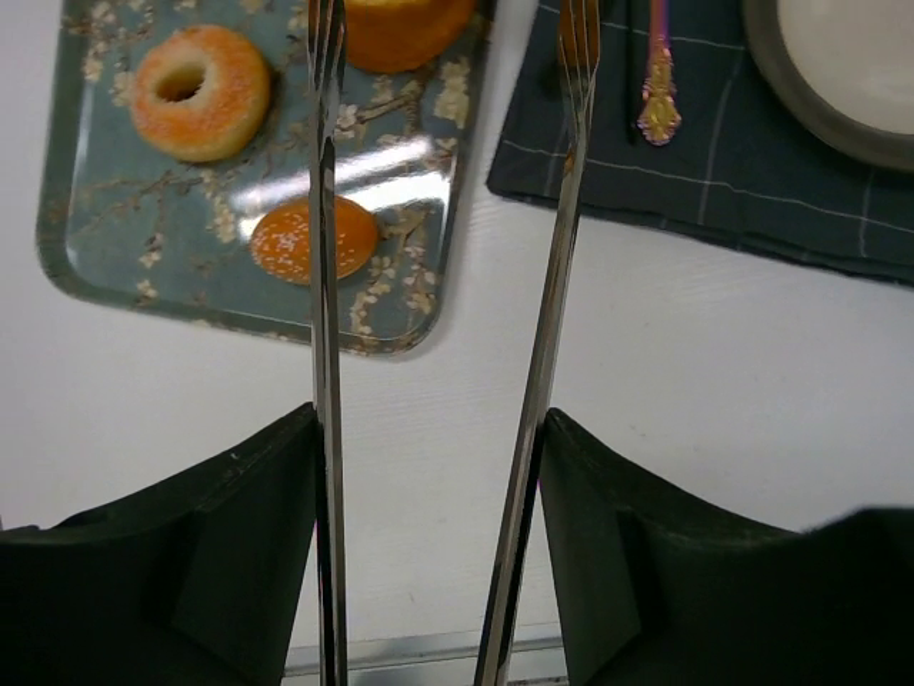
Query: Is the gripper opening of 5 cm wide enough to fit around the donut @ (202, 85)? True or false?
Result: false
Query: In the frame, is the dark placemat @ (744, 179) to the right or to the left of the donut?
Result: right
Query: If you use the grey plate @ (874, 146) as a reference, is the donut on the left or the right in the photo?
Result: left
